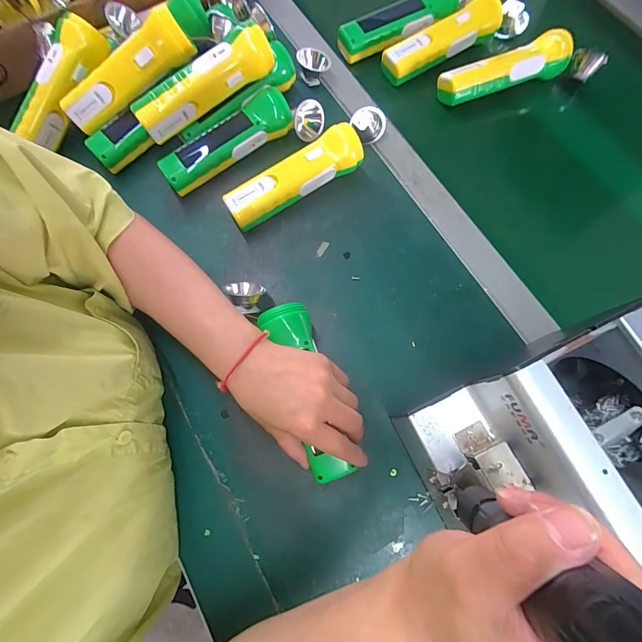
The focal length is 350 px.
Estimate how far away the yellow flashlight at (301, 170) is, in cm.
39.6
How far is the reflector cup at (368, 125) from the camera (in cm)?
42.7
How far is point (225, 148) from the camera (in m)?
0.39
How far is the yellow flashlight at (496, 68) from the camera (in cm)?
44.6
